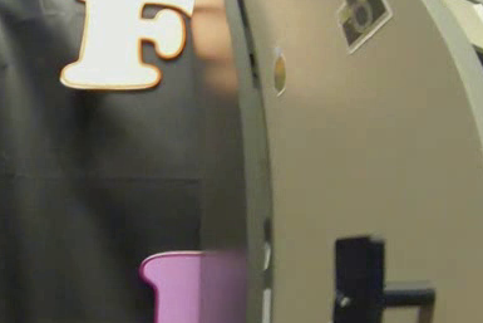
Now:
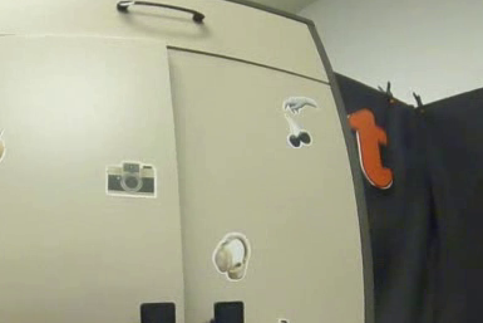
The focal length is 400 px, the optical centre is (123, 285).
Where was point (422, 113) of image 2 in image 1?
out of view
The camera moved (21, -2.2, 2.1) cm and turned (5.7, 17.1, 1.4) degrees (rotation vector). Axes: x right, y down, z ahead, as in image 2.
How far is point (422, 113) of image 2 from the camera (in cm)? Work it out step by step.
In image 1: out of view, so can't triangulate
Depth by eye: about 85.1 cm
